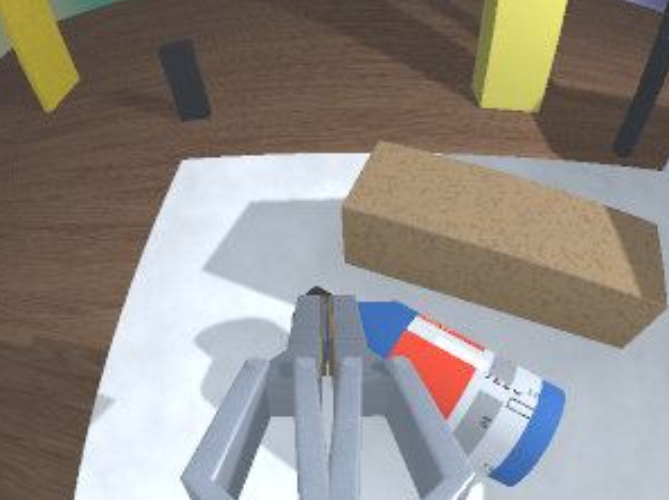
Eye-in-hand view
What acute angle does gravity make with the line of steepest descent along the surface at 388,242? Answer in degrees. 0
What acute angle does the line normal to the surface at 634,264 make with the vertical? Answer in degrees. 0
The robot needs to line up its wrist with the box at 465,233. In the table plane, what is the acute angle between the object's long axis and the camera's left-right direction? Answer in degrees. 23
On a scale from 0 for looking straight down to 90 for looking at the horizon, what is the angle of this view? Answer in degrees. 37
